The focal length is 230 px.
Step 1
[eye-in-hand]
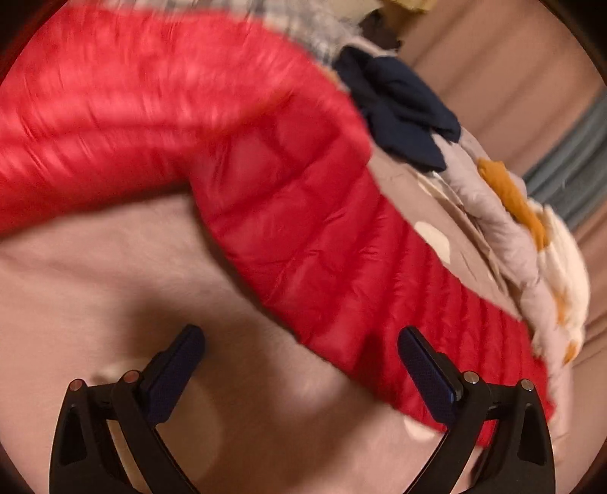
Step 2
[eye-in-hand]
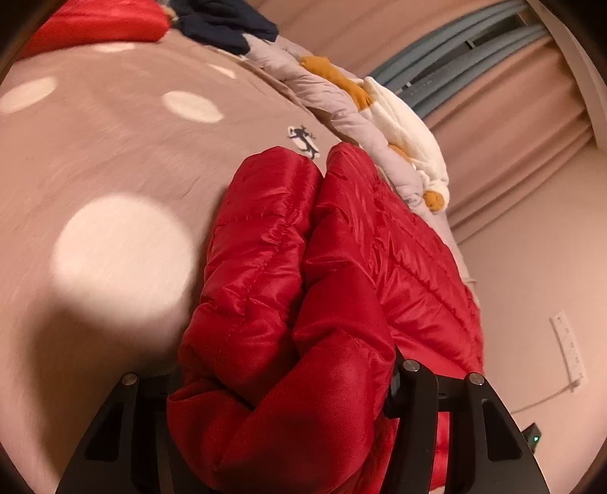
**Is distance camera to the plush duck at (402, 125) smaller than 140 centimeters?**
yes

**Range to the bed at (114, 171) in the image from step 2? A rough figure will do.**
9 centimeters

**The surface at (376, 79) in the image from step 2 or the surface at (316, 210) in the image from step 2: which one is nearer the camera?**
the surface at (316, 210) in the image from step 2

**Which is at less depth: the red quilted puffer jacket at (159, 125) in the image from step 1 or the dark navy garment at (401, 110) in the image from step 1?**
the red quilted puffer jacket

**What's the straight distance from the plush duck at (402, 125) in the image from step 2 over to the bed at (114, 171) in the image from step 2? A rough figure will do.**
74 centimeters

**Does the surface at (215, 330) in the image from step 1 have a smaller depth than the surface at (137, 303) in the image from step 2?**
no

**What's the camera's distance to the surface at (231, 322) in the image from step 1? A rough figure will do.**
12 centimeters

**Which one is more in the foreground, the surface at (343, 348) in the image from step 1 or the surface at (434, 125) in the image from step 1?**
the surface at (343, 348) in the image from step 1

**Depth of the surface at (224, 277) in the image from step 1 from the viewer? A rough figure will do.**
13 centimeters

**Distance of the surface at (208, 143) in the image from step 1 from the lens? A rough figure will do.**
11 centimeters

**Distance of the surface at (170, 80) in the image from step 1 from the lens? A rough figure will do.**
9 centimeters

